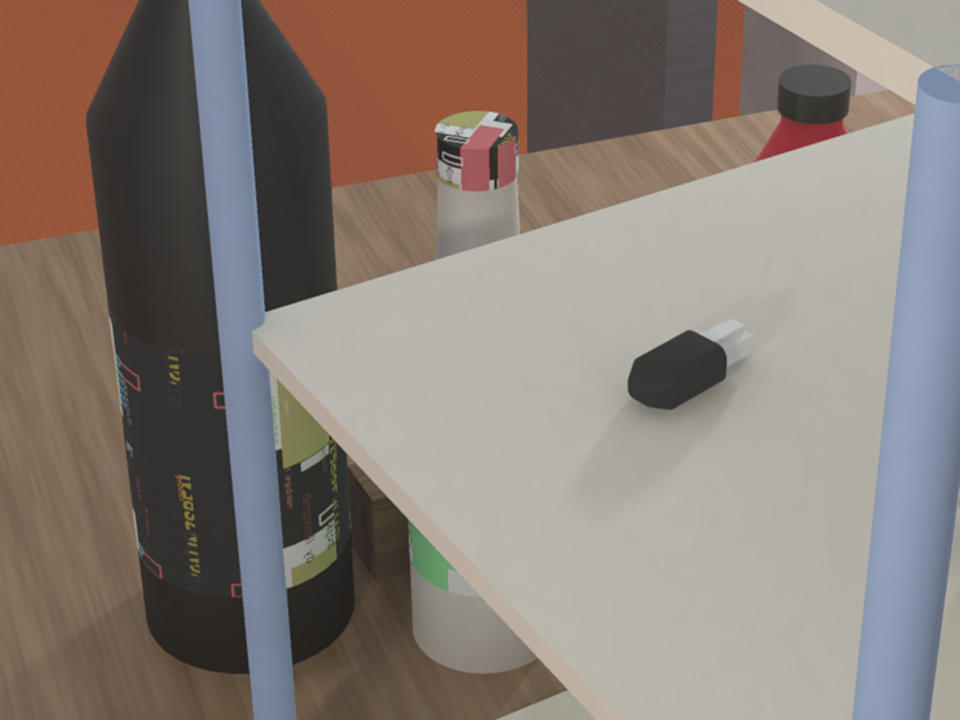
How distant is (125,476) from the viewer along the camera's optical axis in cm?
102.5

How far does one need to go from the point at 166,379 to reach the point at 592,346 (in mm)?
204

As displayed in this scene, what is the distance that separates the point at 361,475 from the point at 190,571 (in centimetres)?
9.7

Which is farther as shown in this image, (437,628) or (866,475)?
(437,628)

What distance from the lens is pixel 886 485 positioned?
16.20 inches

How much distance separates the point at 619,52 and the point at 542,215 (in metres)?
1.09

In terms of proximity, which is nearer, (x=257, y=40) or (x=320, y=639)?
(x=257, y=40)

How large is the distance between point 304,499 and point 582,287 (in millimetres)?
194

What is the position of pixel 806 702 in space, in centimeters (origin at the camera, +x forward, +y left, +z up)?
(56.1, -8.2, -8.6)

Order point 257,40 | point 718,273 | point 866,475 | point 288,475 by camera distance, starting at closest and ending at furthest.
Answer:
point 866,475, point 718,273, point 257,40, point 288,475

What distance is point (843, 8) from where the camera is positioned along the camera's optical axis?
1.303 feet

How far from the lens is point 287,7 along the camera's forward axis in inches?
142.58

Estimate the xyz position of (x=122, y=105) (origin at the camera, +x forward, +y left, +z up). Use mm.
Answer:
(791, 126, 90)

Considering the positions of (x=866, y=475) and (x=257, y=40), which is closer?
(x=866, y=475)

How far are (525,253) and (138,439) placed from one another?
19.9 cm

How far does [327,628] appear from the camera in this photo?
918 mm

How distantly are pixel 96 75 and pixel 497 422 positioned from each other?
2852 mm

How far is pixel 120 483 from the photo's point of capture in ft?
3.35

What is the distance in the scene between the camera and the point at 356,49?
3485mm

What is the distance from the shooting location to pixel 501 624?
89.5 cm

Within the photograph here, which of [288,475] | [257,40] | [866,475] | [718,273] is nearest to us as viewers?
[866,475]

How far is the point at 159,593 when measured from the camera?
35.62 inches

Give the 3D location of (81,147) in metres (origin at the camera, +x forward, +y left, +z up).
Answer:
(3.222, 0.573, 0.306)
